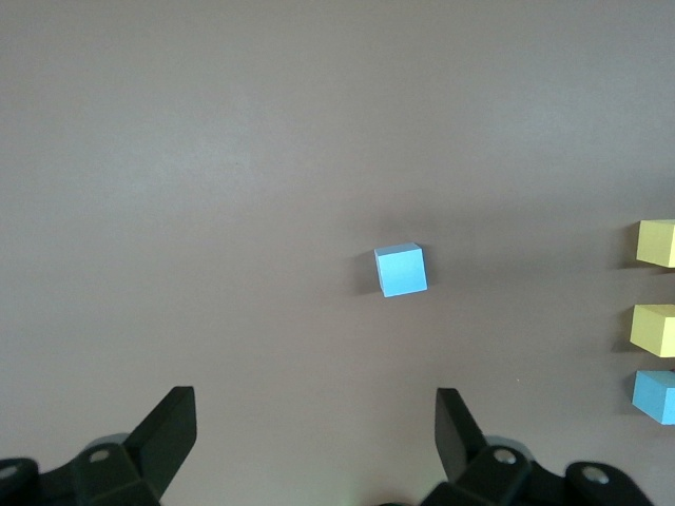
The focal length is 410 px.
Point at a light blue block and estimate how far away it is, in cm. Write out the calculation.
Location: (402, 274)
Opposite edges: (397, 246), (405, 293)
Apparent size = √((405 - 397)² + (293 - 246)²) = 48 px
Physical size ≈ 6.8 cm
Depth = focal length × physical size / apparent size = 410 × 6.8 / 48 = 58.1 cm
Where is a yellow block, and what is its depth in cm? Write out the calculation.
Location: (652, 332)
Opposite edges: (652, 305), (652, 352)
Apparent size = 352 - 305 = 47 px
Physical size ≈ 7.2 cm
Depth = focal length × physical size / apparent size = 410 × 7.2 / 47 = 62.8 cm
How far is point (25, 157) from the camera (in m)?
0.583
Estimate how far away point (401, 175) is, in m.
0.598
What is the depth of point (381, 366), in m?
0.650
